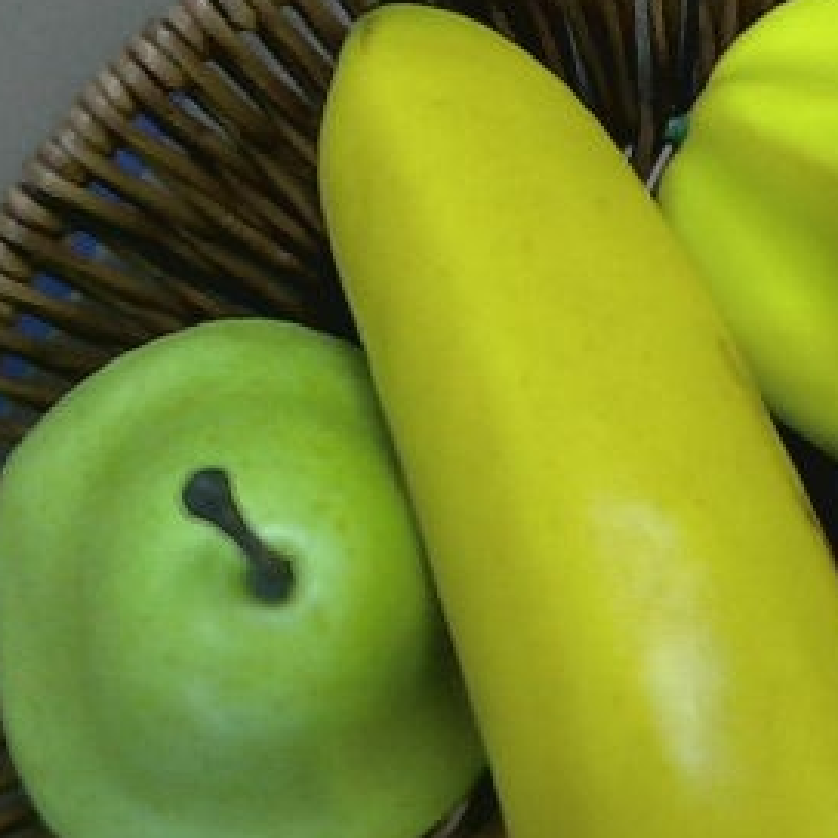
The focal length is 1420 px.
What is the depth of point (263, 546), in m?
0.161
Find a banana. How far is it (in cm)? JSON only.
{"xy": [636, 577], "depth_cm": 14.2}
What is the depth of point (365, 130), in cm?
17.6
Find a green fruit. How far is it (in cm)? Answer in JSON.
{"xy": [232, 700], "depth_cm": 16.2}
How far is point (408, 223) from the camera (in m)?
0.168
